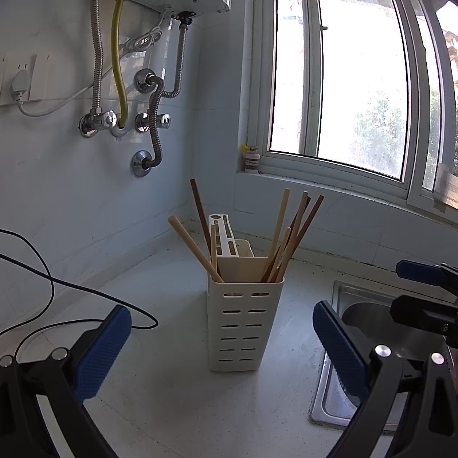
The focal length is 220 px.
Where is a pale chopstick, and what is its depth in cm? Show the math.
Location: (286, 191)
Edge pixels: (268, 267), (288, 188)
Apparent size = √((288 - 268)² + (267 - 188)²) = 81 px
Real size ≈ 9.8 cm
Distance from the camera = focal length × real size / apparent size = 220 × 9.8 / 81 = 26.6 cm
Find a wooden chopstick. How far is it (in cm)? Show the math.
Location: (193, 181)
Edge pixels: (191, 178), (210, 247)
Apparent size = √((210 - 191)² + (247 - 178)²) = 72 px
Real size ≈ 8.2 cm
Distance from the camera = focal length × real size / apparent size = 220 × 8.2 / 72 = 25.1 cm
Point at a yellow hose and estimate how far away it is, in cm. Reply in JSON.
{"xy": [118, 76], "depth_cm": 28.8}
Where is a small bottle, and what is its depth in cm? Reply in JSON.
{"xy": [251, 157], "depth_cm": 60.3}
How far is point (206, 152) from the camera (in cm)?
63.7
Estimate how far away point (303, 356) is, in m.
0.321
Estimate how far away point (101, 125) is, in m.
0.300
